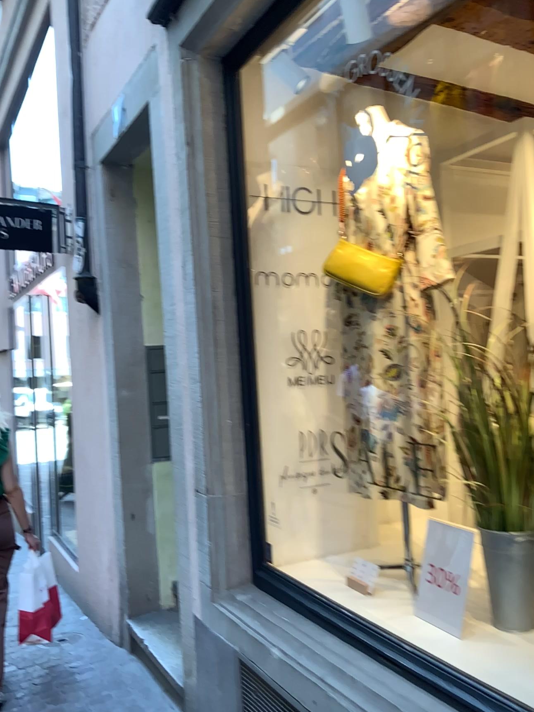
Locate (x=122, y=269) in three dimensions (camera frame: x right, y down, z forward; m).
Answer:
(-0.81, -0.48, 3.70)

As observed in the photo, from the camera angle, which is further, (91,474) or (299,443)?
(91,474)

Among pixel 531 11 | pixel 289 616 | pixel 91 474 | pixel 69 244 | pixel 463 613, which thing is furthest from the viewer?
pixel 69 244

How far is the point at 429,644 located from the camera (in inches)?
71.3

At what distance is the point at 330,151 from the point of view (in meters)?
2.72

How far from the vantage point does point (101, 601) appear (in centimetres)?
417

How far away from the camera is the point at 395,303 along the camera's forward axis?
89.2 inches

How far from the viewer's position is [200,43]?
241cm

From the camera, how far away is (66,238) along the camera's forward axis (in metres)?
4.56

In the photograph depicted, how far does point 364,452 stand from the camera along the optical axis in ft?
8.07

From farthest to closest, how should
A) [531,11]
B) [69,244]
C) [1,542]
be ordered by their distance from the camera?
1. [69,244]
2. [1,542]
3. [531,11]

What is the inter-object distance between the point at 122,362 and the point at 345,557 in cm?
176

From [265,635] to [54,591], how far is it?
1.92m

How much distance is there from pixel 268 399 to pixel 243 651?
0.92 m

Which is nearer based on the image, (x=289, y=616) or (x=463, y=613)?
(x=463, y=613)

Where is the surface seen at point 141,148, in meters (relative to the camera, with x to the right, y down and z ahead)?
(-0.66, -1.08, 3.47)

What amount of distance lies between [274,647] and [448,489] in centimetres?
79

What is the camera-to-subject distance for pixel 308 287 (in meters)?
2.71

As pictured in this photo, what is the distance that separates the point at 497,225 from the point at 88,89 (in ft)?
8.12

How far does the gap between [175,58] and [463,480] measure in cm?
192

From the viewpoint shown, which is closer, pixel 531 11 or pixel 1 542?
pixel 531 11

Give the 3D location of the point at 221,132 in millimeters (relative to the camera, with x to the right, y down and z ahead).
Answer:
(-172, -848, 2523)

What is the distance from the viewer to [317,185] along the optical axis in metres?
2.72
